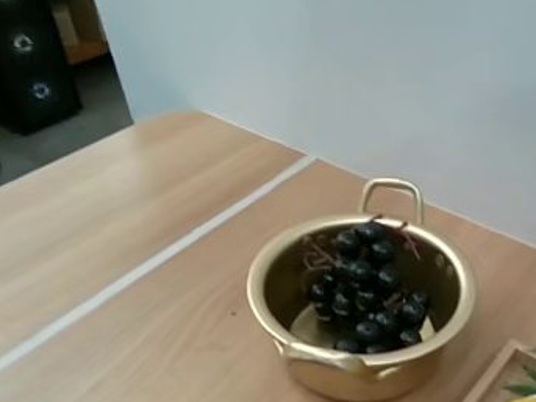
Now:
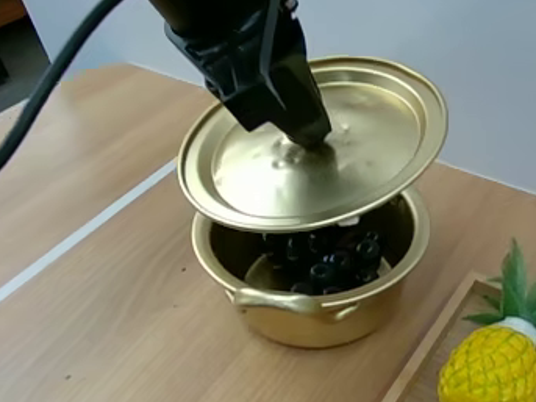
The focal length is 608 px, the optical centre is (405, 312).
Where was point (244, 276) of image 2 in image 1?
[291, 325]
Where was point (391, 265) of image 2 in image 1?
[435, 328]
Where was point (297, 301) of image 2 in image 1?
[344, 359]
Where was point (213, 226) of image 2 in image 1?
[267, 276]
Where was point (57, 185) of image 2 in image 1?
[123, 221]
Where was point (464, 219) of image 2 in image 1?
[508, 286]
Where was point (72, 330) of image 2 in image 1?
[124, 364]
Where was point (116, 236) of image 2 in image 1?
[173, 276]
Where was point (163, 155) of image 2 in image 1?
[224, 200]
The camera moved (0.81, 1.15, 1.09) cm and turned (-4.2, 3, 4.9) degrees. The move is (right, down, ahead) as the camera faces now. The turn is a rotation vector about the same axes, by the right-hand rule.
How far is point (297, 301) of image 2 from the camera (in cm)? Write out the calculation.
Same point in image 1: (344, 359)
Lens distortion: small
With the camera's turn undone = (344, 359) rotated by (4.2, -3, -4.9) degrees = (314, 321)
Disparity in y = 321 - 301 = 20 px
Pixels from centre = 321 - 312 = 9 px
Depth = (focal length * move down - pixels from centre * move ahead) / disparity = (608 * 1.15 - 9 * 1.09) / 20 = (699.2 - 9.81) / 20 = 689.39 / 20 = 34.5 cm
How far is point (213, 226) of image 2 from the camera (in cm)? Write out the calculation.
Same point in image 1: (267, 276)
Lens distortion: small
With the camera's turn undone = (267, 276) rotated by (4.2, -3, -4.9) degrees = (228, 244)
Disparity in y = 244 - 226 = 18 px
Pixels from centre = 244 - 312 = -68 px
Depth = (focal length * move down - pixels from centre * move ahead) / disparity = (608 * 1.15 - (-68) * 1.09) / 18 = (699.2 - (-74.12)) / 18 = 773.32 / 18 = 43.0 cm
